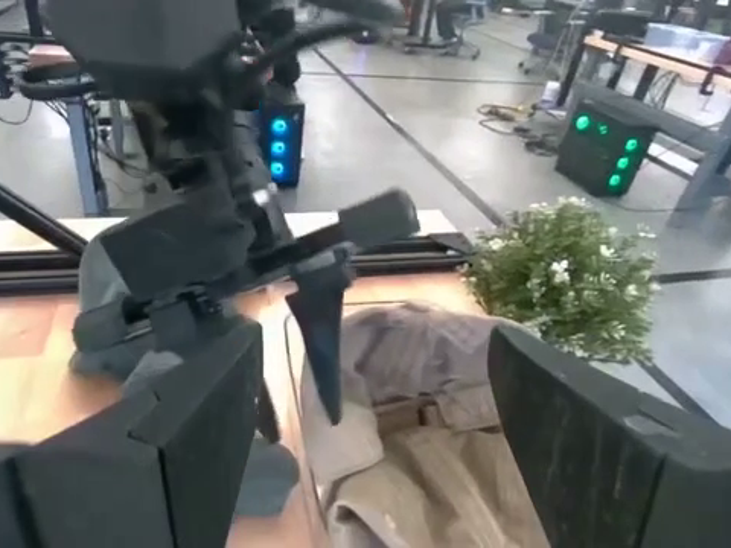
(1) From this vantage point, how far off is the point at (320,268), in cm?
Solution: 23.5 centimetres
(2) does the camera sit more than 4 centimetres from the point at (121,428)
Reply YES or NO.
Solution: YES
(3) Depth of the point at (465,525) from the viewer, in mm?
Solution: 298 millimetres
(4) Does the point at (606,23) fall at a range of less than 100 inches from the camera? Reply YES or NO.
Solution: NO
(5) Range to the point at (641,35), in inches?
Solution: 138.6 inches
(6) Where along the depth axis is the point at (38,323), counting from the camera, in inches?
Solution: 21.8 inches
